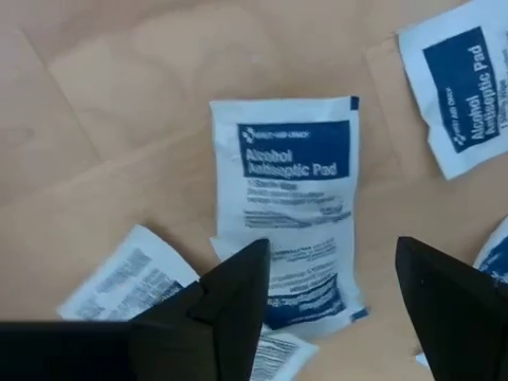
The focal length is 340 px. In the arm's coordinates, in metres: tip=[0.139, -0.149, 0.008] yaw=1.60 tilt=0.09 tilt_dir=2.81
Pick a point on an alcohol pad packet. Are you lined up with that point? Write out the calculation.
Alcohol pad packet: pixel (289, 196)
Spot straight below the gripper: (327, 236)
Offset right in the image ≈ -0.014 m
Offset up in the image ≈ 0.015 m
Image right, in the arm's axes = (cos(yaw), sin(yaw)) = (cos(1.60), sin(1.60)) = (-0.029, 1.000)
Image up, in the arm's axes = (-sin(yaw), cos(yaw)) = (-1.000, -0.029)
Move = offset right × image right + offset up × image up = -0.014 × (-0.029, 1.000) + 0.015 × (-1.000, -0.029) = (-0.015, -0.014) m
Goal = tip + move = (0.139, -0.149) + (-0.015, -0.014) = (0.124, -0.163) m
Distance to move = √((-0.015)² + (-0.014)²) = 0.021 m
Lined up (within 0.02 m)? 0.021 ≥ 0.02, so no
